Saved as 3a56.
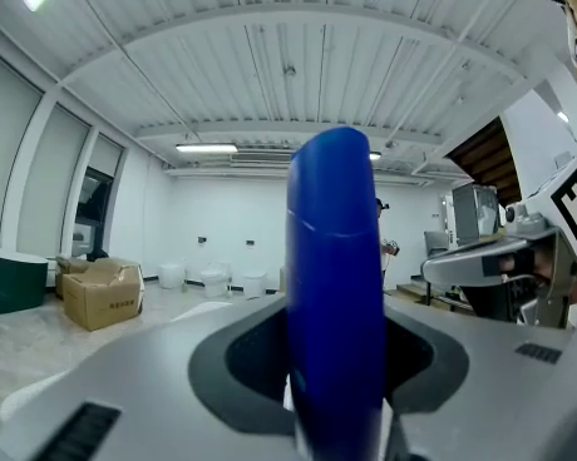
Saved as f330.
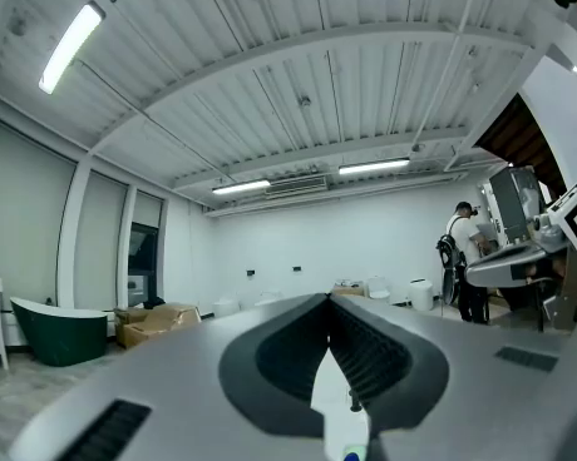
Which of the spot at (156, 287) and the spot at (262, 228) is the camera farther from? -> The spot at (262, 228).
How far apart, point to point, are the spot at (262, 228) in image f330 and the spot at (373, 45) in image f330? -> Approx. 13.6 ft.
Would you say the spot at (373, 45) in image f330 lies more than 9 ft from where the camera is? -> No.
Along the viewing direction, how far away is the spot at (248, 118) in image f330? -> Approx. 7.0 ft.
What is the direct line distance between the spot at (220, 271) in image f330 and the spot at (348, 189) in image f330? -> Approx. 12.3 ft.
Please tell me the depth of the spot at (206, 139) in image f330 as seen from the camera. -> Approx. 8.2 ft.
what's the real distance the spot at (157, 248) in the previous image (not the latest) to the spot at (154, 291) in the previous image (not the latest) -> Approx. 3.9 ft.
